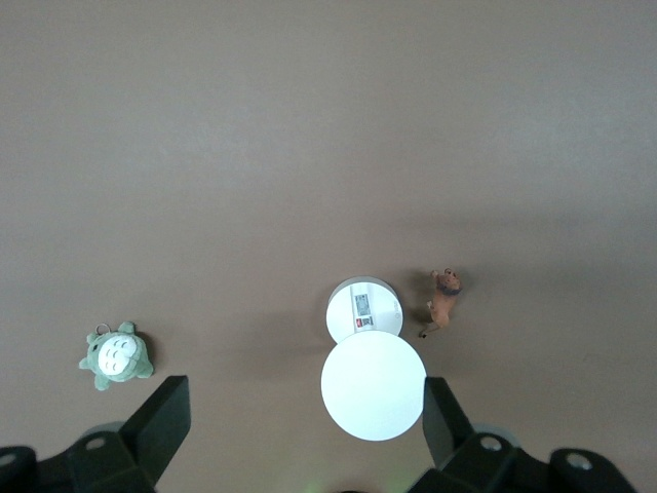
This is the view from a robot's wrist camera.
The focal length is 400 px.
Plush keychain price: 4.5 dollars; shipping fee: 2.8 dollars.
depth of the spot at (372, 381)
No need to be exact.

44 centimeters

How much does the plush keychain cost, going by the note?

4.5 dollars

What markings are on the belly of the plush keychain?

Its white belly patch has several small grey-green marks on it.

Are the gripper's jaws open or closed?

Open

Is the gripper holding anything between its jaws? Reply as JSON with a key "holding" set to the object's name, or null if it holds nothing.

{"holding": null}

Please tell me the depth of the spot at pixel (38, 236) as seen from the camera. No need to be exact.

65 centimeters

